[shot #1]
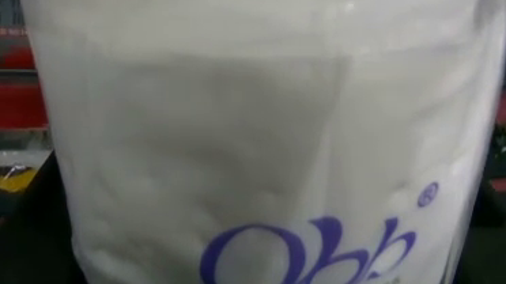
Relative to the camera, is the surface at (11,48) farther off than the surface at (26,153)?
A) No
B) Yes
A)
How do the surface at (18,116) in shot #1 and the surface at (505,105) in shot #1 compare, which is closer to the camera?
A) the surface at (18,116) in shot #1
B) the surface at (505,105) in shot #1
A)
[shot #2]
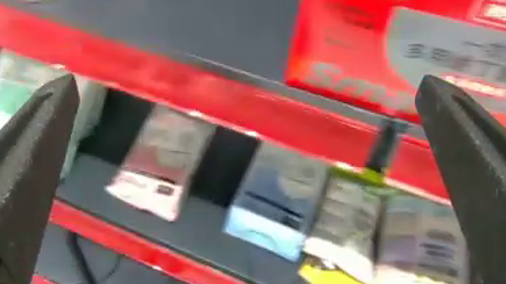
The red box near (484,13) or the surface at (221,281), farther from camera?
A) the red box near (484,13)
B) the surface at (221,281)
B)
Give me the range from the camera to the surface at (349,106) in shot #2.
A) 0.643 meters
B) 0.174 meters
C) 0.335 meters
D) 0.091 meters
C)
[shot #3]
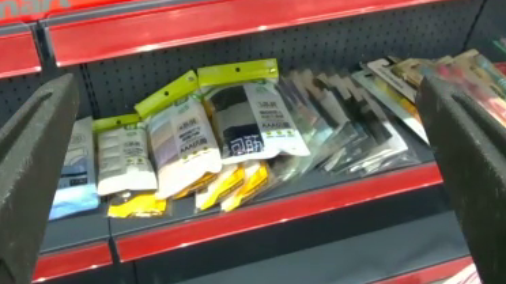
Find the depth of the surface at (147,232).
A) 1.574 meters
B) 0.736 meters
B)
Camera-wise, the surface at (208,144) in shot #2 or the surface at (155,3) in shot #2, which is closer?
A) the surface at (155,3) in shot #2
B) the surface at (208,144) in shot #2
A)
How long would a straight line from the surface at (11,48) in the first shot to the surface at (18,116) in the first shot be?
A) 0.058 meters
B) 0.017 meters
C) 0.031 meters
A)
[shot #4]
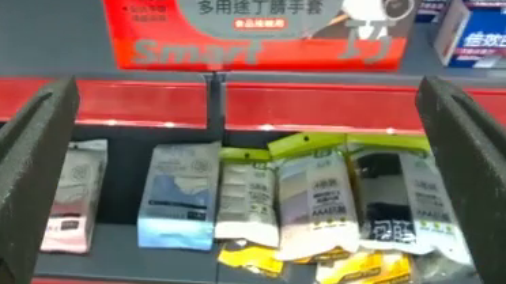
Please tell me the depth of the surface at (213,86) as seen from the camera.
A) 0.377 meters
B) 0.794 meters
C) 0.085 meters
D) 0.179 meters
A)
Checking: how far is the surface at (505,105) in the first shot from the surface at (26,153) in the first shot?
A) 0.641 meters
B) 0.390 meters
A)
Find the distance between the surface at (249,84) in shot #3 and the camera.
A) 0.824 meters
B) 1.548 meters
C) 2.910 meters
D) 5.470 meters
A)
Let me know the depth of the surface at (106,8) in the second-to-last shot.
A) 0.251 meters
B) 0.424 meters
B)
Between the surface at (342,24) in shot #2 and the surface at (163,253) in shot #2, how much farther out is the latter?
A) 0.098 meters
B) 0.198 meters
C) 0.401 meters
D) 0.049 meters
C)
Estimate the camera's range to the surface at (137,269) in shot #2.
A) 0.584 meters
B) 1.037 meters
B)
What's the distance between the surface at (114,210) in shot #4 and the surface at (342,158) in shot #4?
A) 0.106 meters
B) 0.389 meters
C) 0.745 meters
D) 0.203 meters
B)
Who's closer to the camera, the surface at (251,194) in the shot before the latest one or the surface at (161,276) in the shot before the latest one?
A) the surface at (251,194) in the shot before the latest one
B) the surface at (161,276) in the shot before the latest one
A)
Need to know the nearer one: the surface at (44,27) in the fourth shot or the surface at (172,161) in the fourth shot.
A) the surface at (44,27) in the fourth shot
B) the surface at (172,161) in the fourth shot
A)
